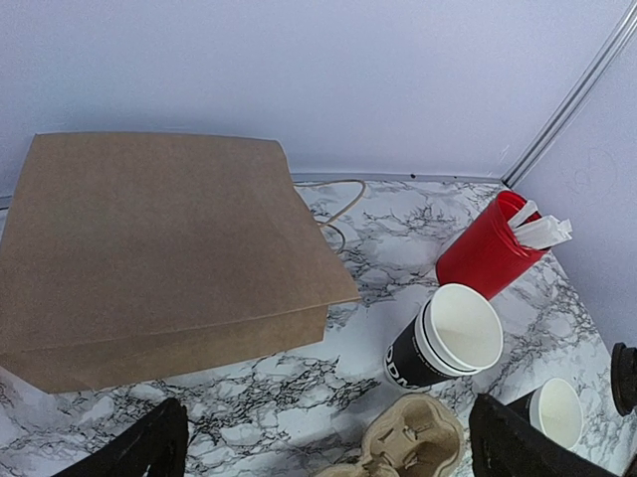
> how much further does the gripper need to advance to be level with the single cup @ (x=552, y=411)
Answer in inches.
Something like 5.0 inches.
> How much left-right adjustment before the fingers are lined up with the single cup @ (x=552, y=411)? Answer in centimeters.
Estimate: 26.4 centimeters right.
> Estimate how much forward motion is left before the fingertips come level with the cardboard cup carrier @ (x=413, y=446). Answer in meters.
0.136 meters in the pointing direction.
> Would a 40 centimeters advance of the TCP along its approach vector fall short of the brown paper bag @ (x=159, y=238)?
No.
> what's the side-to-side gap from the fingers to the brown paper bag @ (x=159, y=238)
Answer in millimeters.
142 millimeters left or so.
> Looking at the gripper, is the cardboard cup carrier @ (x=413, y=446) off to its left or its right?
Right!
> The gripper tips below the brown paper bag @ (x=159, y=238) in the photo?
Yes.
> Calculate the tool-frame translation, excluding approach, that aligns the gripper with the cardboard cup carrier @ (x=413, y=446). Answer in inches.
It's 3.9 inches right and 9.9 inches down.
